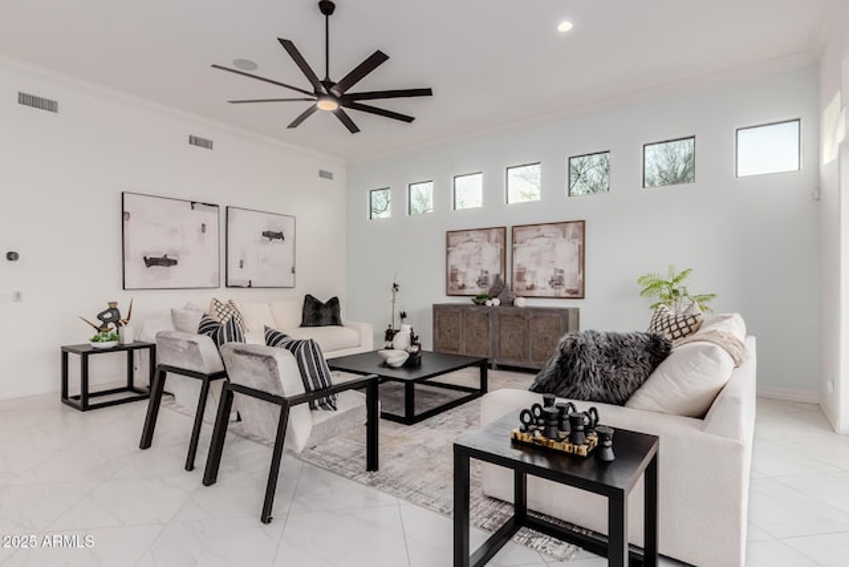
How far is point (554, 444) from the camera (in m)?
1.61
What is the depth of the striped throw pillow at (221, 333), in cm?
310.2
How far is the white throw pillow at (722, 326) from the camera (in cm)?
307.8
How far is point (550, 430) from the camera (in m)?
1.63
